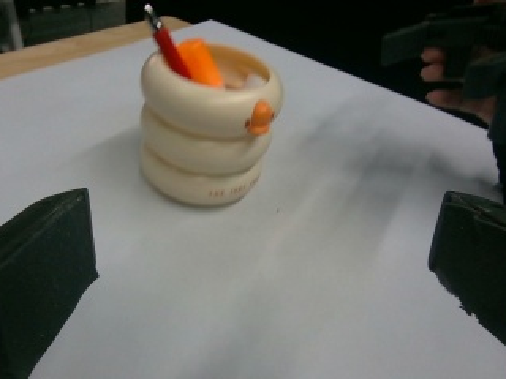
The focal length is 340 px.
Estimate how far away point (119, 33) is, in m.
0.554
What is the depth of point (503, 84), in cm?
21.1
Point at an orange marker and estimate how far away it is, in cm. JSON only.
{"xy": [193, 49], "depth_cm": 24.2}
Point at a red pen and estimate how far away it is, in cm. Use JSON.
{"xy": [160, 32], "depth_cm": 22.6}
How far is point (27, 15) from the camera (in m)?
2.008
